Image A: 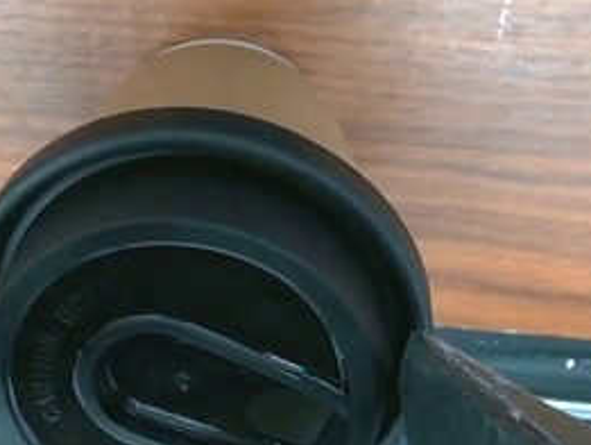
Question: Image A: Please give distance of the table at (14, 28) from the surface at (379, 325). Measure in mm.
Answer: 139 mm.

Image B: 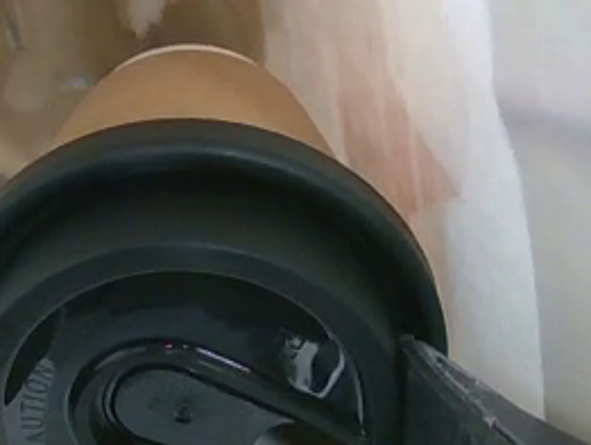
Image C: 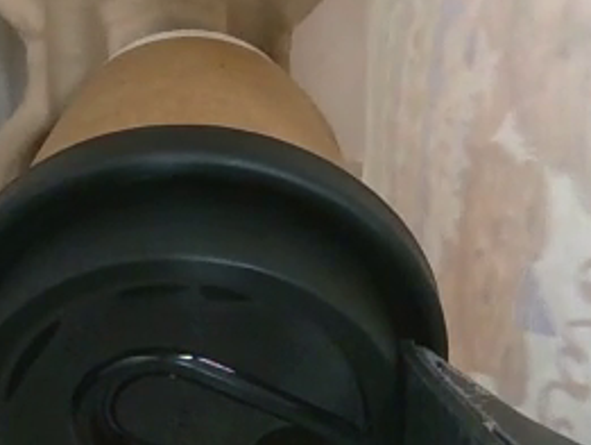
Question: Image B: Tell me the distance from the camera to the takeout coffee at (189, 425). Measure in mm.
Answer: 141 mm.

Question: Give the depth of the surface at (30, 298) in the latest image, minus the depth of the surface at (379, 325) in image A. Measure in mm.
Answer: -23 mm.

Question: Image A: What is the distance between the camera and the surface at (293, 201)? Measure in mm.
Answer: 141 mm.

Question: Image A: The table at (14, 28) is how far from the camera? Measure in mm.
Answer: 229 mm.

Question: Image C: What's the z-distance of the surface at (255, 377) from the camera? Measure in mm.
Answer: 129 mm.

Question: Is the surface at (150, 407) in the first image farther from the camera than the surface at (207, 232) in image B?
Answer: Yep.

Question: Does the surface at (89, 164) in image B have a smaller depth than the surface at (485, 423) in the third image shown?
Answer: Nope.

